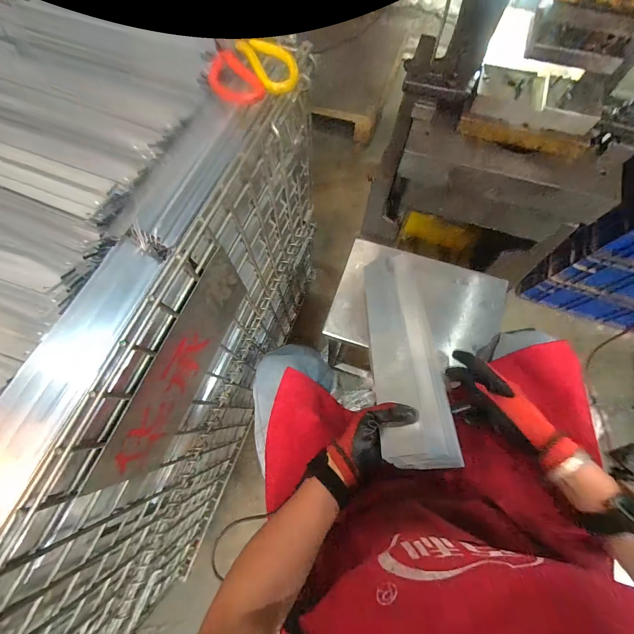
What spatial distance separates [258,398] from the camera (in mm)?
586

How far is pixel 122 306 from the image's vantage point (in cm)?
34.9

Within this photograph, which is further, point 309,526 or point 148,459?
point 148,459

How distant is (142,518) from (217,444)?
235 millimetres

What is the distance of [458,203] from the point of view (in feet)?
2.03

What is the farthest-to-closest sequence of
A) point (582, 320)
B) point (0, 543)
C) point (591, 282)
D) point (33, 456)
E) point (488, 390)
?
1. point (582, 320)
2. point (591, 282)
3. point (488, 390)
4. point (33, 456)
5. point (0, 543)

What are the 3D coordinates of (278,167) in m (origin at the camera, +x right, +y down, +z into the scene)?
(-0.061, -0.239, 0.469)

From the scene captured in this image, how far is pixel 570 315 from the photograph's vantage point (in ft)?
3.68

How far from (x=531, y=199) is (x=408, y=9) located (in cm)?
149.1

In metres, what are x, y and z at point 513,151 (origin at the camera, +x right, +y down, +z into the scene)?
(0.341, -0.287, 0.510)

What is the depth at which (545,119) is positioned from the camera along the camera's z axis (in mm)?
481

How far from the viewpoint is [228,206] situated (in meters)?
0.37

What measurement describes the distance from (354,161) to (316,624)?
1.46m

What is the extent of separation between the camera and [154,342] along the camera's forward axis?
0.33 metres

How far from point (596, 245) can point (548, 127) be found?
56.5cm

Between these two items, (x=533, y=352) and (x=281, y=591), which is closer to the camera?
(x=281, y=591)

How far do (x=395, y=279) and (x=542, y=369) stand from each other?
0.25 meters

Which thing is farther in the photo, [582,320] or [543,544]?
[582,320]

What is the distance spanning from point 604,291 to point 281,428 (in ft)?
3.72

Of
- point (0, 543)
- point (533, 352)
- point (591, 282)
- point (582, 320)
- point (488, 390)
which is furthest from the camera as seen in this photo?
point (582, 320)

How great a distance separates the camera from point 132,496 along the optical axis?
400mm

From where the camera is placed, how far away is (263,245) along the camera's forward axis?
52.8 centimetres

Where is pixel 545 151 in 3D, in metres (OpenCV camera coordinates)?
(0.385, -0.278, 0.495)
